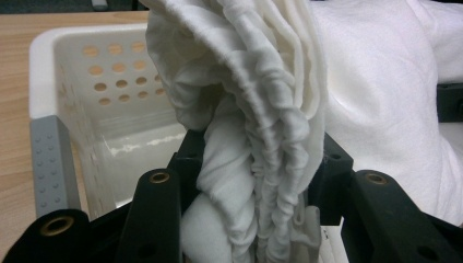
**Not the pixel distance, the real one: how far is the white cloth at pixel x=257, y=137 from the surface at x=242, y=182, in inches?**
0.6 inches

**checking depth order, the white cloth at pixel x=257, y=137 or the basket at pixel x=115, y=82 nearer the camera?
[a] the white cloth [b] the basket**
a

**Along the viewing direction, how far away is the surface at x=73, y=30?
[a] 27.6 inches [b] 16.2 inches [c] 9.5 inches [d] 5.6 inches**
d

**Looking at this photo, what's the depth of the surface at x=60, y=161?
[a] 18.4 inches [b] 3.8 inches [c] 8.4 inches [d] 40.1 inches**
b

